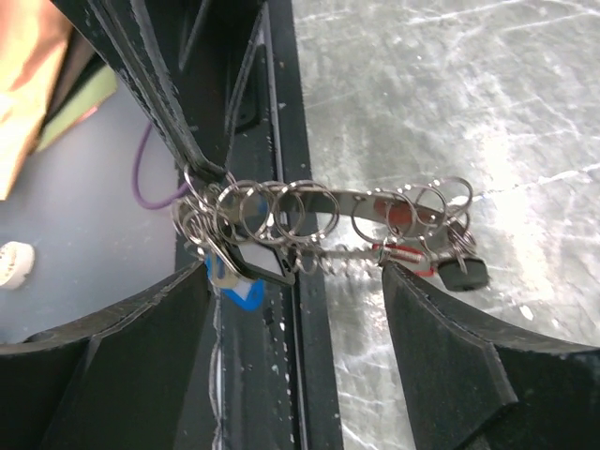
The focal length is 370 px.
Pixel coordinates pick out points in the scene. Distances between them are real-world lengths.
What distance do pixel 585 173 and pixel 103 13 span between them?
28.2 cm

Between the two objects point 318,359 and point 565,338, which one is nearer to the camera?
point 565,338

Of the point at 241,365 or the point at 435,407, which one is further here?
the point at 241,365

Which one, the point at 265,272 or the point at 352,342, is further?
the point at 352,342

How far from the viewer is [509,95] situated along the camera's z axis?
0.284 m

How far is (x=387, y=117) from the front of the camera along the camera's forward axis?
0.326m

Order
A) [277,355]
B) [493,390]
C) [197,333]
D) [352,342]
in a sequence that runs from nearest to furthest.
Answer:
[493,390], [197,333], [352,342], [277,355]

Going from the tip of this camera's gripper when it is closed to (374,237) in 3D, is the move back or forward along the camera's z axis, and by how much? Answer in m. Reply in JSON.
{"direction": "forward", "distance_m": 0.142}

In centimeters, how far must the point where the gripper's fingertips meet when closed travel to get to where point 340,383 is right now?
15.3

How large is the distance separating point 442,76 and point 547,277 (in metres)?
0.185

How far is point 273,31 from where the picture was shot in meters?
0.437

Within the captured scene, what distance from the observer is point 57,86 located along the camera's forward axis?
0.621 metres

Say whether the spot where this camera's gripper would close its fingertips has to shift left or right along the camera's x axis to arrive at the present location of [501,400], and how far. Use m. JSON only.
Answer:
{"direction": "right", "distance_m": 0.037}

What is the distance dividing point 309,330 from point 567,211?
19.9 cm

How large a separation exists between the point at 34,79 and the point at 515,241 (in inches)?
29.27

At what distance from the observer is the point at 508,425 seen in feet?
0.201

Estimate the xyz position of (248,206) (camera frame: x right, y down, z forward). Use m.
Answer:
(-0.020, -0.006, 0.129)

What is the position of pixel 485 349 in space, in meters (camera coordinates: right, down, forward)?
(0.031, 0.022, 0.064)

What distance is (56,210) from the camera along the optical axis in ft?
1.652

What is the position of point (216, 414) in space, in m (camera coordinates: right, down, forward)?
(-0.072, 0.153, 0.292)

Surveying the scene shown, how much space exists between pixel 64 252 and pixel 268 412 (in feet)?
1.148

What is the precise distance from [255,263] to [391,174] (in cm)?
19.9

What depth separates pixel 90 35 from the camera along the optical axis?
0.401 ft

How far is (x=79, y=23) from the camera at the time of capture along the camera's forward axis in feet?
0.402

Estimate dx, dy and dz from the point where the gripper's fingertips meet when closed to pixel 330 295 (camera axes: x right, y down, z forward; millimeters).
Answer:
(24, 39, 142)

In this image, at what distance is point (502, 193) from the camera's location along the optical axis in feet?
0.857

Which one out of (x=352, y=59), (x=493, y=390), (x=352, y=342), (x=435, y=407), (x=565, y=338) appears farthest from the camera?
(x=352, y=59)
